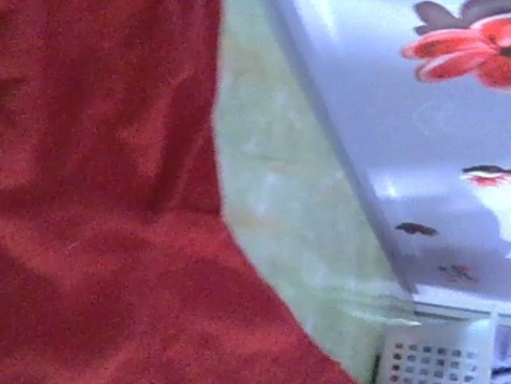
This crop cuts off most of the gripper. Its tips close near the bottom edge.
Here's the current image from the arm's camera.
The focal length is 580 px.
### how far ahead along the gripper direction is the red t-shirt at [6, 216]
58mm.

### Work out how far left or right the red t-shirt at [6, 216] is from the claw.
Something like 67mm to the left.

